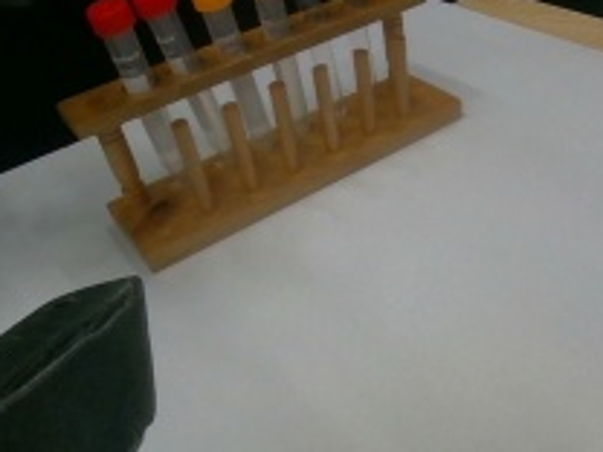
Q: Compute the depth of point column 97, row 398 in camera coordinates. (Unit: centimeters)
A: 8 centimeters
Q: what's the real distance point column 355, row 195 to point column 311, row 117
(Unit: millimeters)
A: 81 millimeters
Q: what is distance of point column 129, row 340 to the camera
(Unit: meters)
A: 0.08 meters
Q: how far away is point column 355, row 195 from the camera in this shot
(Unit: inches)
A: 16 inches
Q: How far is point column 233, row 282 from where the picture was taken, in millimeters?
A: 357 millimeters
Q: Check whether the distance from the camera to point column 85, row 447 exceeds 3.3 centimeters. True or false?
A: true
